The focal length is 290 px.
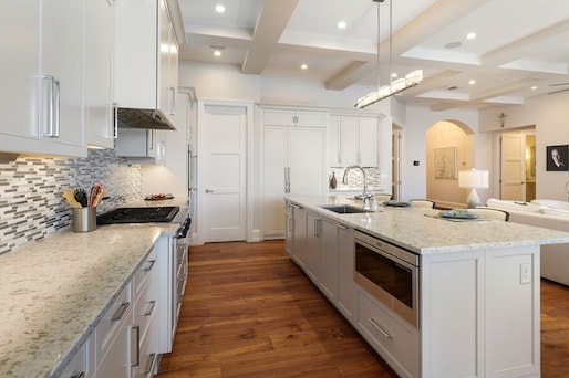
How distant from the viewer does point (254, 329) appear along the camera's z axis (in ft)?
8.04

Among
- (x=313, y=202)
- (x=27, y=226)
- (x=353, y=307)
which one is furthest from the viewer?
(x=313, y=202)

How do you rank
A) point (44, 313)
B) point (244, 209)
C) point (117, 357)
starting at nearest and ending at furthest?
point (44, 313) → point (117, 357) → point (244, 209)

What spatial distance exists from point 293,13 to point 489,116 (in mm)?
7358

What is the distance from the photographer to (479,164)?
8.22 metres

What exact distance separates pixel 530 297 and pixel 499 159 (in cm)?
801

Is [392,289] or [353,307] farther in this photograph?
[353,307]

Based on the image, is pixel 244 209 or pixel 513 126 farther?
pixel 513 126

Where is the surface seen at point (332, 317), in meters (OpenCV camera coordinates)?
(0.43, 1.13, 2.61)

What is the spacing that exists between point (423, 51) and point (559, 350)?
384 cm

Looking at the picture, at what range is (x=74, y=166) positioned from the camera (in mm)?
2040

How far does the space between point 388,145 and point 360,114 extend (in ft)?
2.99

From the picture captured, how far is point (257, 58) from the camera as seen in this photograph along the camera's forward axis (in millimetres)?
4174

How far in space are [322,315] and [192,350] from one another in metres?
1.12

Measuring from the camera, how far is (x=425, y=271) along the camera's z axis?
1.51 metres

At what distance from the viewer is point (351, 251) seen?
7.44ft

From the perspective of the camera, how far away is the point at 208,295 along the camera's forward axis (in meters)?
3.08

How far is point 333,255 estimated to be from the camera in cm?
261

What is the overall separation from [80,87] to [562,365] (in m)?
3.31

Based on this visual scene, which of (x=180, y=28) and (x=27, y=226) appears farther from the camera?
(x=180, y=28)

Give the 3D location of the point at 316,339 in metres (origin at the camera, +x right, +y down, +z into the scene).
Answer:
(0.25, 1.16, 2.30)

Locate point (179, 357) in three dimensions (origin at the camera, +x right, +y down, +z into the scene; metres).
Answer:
(-0.73, 1.17, 2.11)

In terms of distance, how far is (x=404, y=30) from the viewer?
347 cm
